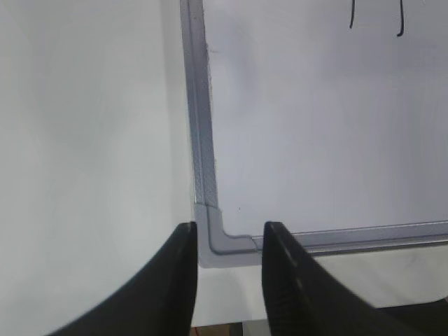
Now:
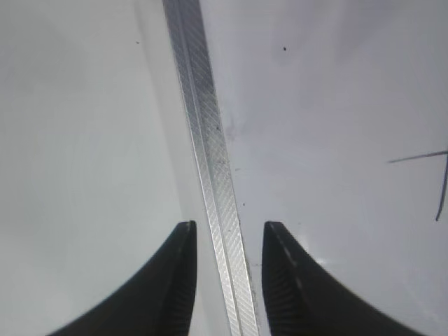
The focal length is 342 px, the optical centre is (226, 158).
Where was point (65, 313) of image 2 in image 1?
[75, 127]
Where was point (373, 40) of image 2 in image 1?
out of view
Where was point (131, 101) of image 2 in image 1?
out of view
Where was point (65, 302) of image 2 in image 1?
[78, 115]
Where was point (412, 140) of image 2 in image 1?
out of view
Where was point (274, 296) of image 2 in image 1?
on the gripper
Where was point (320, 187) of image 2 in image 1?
[300, 26]
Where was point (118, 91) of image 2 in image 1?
out of view
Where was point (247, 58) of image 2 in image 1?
out of view
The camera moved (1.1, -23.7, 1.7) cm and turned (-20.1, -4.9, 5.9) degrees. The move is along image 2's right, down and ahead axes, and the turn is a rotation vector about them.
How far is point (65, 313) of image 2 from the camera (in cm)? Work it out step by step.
Same point in image 1: (75, 127)
Lens distortion: small
Without the rotation = (75, 127) rotated by (20.1, 4.9, -5.9) degrees = (88, 16)
Shift in y = 16 - 313 = -297 px
Pixels from centre = 16 - 158 = -142 px
Depth = (focal length * move down - pixels from centre * move ahead) / shift = (342 * (-23.7) - (-142) * 1.7) / (-297) = (-8105.4 - (-241.4)) / (-297) = -7864 / (-297) = 26.5 cm
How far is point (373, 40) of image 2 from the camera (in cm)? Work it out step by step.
Same point in image 1: out of view, so can't triangulate
Depth ≈ 19.2 cm
